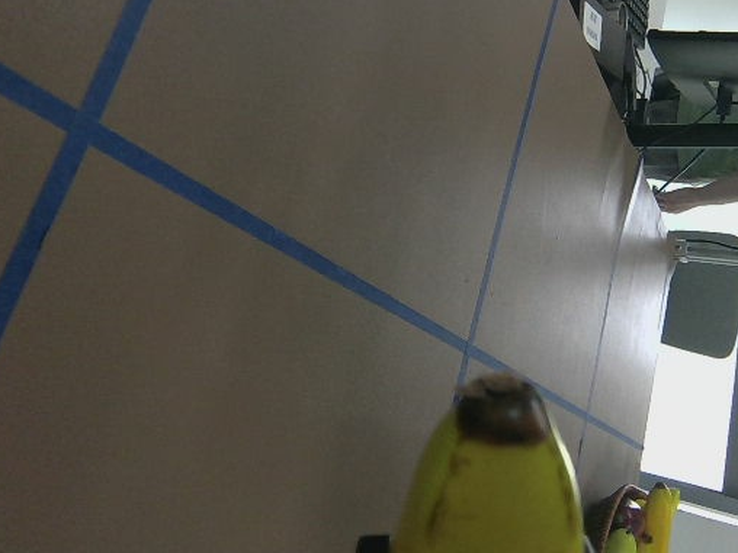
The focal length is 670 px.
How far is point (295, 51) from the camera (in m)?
0.376
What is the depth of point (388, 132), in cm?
45.9
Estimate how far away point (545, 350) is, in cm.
75.1
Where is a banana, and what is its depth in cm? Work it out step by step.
Pixel: (493, 486)
Endpoints: (419, 463), (571, 463)
Apparent size = 571 - 419 = 152 px
Actual size ≈ 3.2 cm
Depth = focal length × actual size / apparent size = 670 × 3.2 / 152 = 14.1 cm
